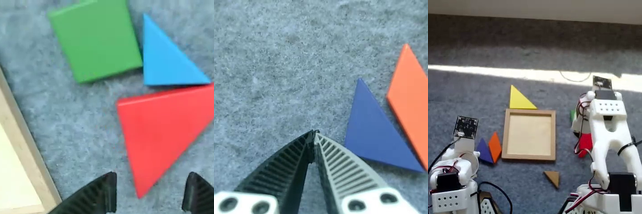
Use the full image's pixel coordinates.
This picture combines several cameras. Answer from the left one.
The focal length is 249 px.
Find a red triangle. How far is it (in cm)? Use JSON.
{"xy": [170, 124], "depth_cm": 13.7}
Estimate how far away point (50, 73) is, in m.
0.134
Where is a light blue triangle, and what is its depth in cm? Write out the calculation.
Position in the image: (166, 58)
Edges: (144, 80), (178, 47)
Size in the image = sqrt((178 - 144)^2 + (80 - 47)^2) = 47 px
Real size: about 2.2 cm
Depth = focal length * real size / size in the image = 249 * 2.2 / 47 = 11.7 cm
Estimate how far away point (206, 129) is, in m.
0.150
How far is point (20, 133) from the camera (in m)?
0.141
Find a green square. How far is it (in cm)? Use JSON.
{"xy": [97, 38], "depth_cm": 11.6}
